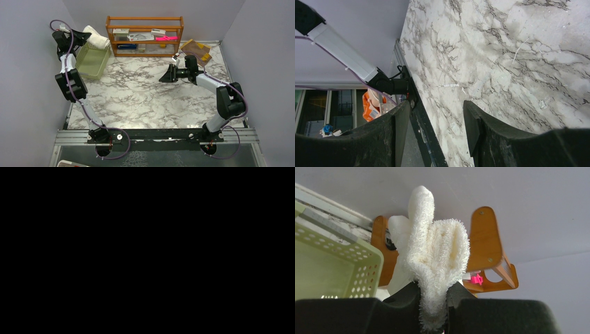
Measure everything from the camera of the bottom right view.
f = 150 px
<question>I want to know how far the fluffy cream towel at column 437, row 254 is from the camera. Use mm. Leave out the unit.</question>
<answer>106</answer>
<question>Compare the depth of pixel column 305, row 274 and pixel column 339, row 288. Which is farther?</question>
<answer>pixel column 339, row 288</answer>
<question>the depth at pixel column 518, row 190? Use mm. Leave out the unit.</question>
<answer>330</answer>
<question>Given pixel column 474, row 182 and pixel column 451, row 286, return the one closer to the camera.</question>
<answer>pixel column 451, row 286</answer>
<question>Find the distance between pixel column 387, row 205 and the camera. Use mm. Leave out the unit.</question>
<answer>363</answer>
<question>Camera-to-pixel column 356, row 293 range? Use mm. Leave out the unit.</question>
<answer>288</answer>
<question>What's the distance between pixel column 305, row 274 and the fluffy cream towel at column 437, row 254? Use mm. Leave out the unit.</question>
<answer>274</answer>
